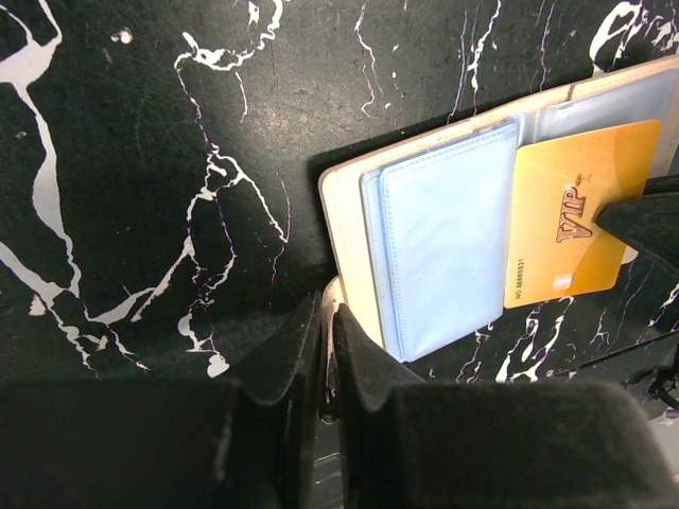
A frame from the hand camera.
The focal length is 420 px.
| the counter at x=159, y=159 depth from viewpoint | 11.6 centimetres |
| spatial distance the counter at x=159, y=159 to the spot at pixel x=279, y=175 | 3.5 centimetres |
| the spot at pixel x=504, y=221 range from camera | 17.0 centimetres |
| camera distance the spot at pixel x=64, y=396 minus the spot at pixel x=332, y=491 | -22.2 centimetres |
